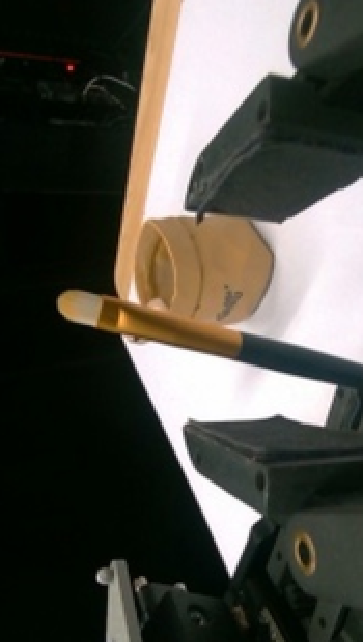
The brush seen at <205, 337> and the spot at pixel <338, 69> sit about 63 millimeters from each other.
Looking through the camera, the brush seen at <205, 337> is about 115 millimeters away.
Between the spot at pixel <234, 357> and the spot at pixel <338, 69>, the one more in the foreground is the spot at pixel <338, 69>.
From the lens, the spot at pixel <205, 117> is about 388 millimeters away.
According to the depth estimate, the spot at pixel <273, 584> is 171 millimeters from the camera.
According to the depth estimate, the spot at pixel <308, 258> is 300 millimeters from the camera.
